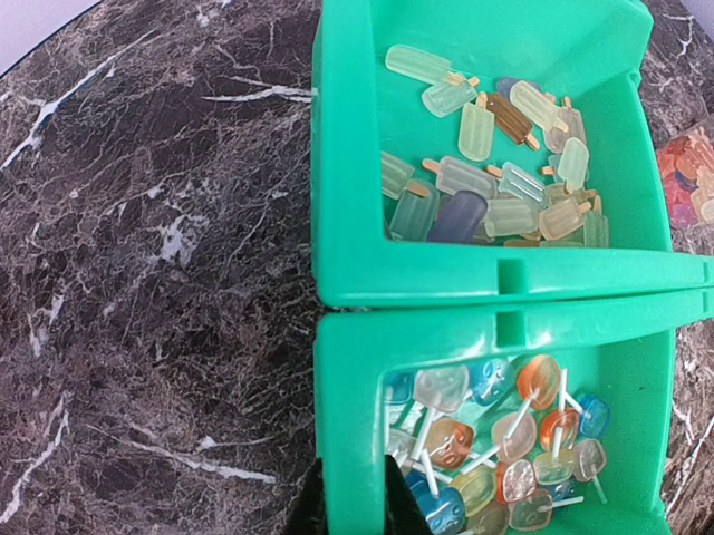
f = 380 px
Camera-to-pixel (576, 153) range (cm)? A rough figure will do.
Around 16 cm
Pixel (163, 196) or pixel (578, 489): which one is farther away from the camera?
Pixel (163, 196)
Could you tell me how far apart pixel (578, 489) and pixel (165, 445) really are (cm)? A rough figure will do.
Around 22 cm
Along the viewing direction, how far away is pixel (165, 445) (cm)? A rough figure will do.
Around 18 cm
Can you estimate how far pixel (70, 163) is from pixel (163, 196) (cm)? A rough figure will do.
Around 8 cm
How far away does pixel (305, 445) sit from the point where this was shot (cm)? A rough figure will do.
Around 19 cm
